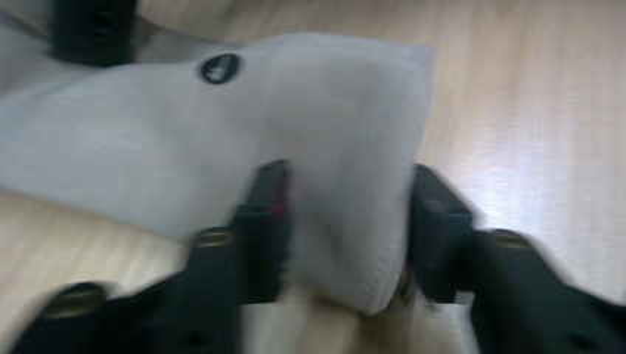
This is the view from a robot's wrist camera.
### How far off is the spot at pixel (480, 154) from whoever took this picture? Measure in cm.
11.7 centimeters

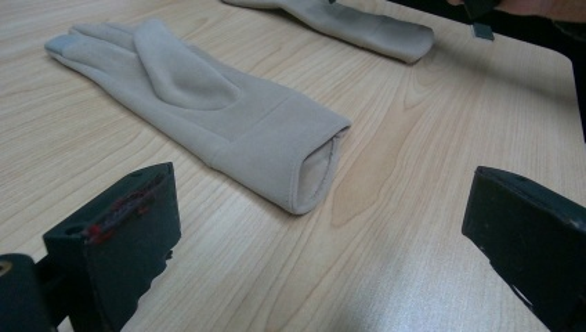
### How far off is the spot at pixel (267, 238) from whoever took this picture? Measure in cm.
14.4 centimeters

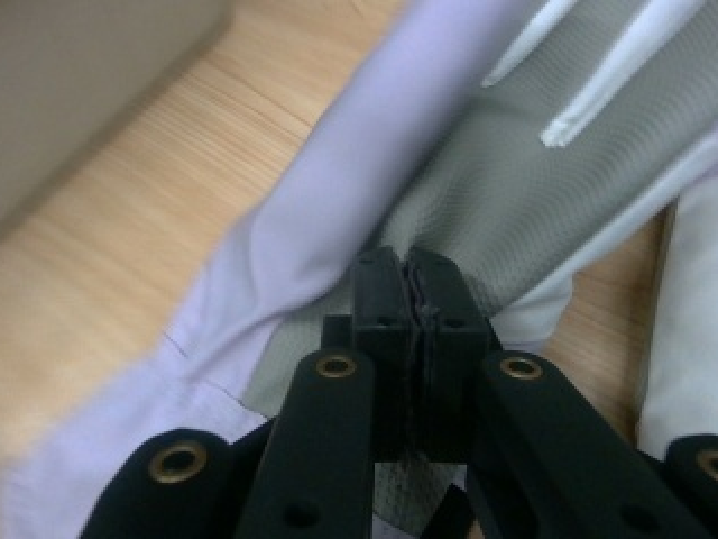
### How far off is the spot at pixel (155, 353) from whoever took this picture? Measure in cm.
16.5 centimeters

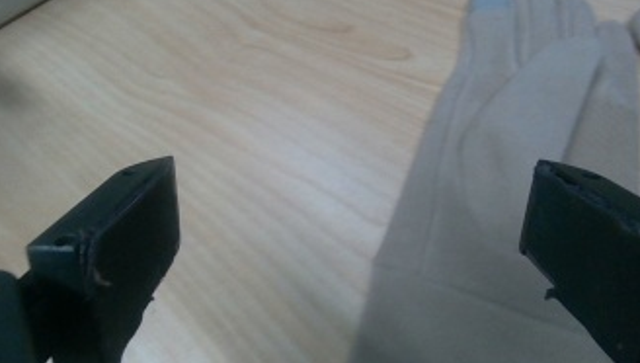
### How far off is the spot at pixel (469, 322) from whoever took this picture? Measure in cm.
15.5 centimeters

